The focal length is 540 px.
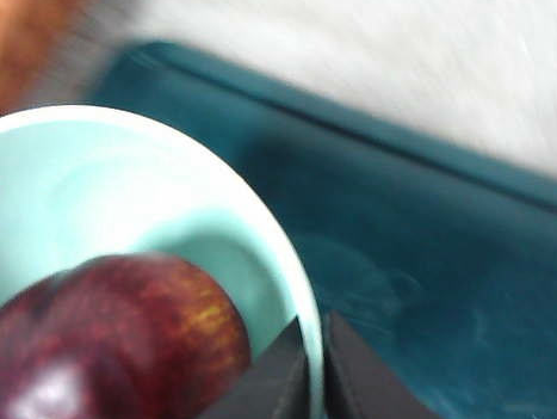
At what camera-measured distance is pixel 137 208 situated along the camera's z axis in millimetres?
153

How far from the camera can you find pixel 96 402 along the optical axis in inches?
4.35

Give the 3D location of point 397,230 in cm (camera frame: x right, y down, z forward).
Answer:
(4.8, 0.9, 21.3)

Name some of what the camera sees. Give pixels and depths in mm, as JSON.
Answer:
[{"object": "plum", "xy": [104, 365], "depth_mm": 113}, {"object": "bowl", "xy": [104, 192], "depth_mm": 150}, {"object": "tray", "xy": [484, 313], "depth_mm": 199}]

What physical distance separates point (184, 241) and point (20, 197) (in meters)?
0.04

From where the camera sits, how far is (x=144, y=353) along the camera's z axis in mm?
116

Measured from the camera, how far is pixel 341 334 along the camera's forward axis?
0.352 feet

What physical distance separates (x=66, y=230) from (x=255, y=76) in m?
0.12

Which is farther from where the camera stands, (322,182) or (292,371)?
(322,182)

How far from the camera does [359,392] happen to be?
85 millimetres

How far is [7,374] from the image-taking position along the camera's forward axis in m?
0.12

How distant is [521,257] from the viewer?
199 mm

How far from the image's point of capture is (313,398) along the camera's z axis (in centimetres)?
9.9

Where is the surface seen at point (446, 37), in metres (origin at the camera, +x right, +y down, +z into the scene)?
(0.073, -0.074, 0.228)

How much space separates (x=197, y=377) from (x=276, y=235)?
4.1 cm

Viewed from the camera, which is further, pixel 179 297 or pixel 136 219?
pixel 136 219

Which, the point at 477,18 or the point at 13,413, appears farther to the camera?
the point at 477,18

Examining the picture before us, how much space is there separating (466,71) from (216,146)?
0.11 metres
